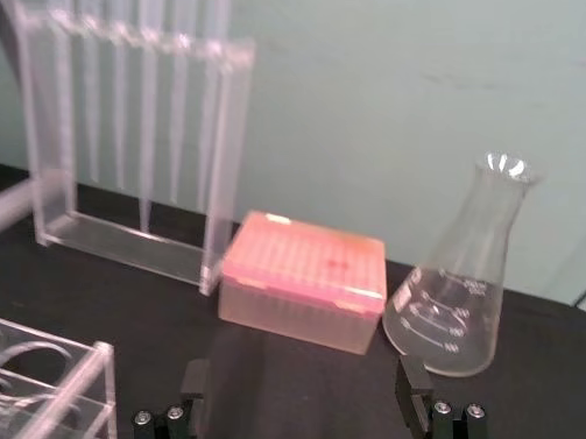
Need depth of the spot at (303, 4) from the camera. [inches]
25.1 in.

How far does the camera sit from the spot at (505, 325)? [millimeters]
399 mm.

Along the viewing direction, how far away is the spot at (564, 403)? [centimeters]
33.6 cm.

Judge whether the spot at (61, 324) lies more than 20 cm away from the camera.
Yes.

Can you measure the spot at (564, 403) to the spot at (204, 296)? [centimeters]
27.6 cm.

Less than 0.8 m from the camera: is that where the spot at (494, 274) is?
Yes.

